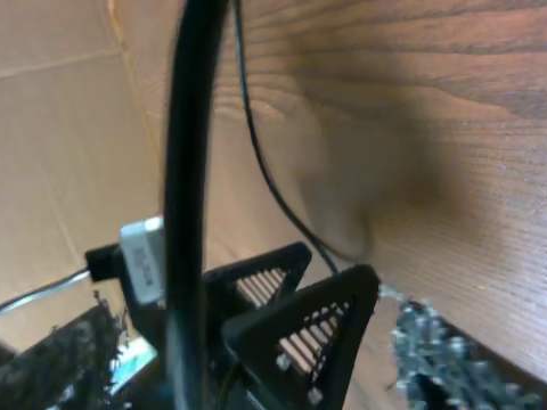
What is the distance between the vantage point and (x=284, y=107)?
10.92 inches

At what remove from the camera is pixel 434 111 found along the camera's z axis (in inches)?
6.80

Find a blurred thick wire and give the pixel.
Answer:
(189,171)

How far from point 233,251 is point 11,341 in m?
0.524

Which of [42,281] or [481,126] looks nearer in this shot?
[481,126]

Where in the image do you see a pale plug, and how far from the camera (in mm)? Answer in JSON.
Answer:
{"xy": [143, 268], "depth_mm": 184}

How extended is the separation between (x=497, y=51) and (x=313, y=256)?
0.697 feet

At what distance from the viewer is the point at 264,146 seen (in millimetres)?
327

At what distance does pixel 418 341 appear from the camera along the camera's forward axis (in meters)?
0.085

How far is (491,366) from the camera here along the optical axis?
0.065 meters

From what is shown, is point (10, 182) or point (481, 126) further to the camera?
point (10, 182)

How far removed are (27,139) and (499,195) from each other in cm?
72.4

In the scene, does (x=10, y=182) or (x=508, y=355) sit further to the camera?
(x=10, y=182)

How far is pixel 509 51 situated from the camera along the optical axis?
13.8 centimetres

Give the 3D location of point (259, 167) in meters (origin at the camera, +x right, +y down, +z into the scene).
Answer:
(-0.014, -0.035, 0.352)

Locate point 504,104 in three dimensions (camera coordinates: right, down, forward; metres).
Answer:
(0.088, -0.038, 0.146)

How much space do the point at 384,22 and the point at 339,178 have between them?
0.102 metres

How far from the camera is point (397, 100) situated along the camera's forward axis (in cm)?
18.9

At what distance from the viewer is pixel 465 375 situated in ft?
0.225
